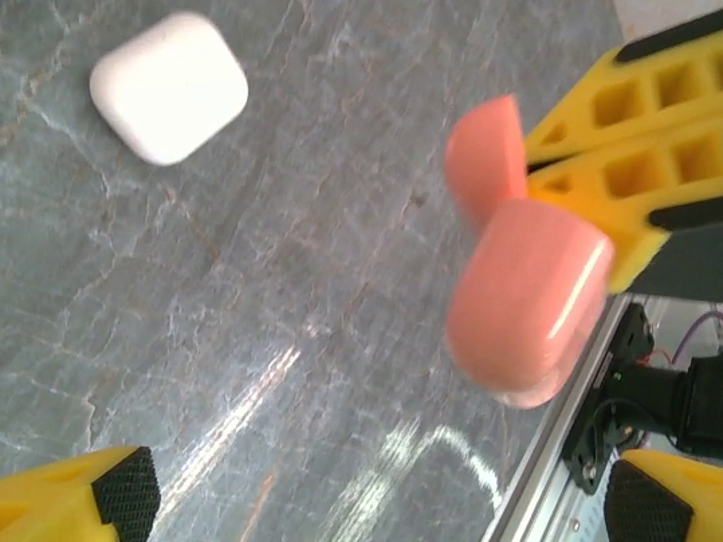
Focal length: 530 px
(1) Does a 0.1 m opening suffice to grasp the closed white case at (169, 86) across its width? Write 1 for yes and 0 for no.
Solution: 1
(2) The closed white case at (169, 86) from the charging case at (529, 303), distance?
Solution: Roughly 0.175 m.
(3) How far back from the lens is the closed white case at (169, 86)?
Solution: Roughly 0.201 m.
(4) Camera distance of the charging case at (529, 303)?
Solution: Roughly 0.082 m.
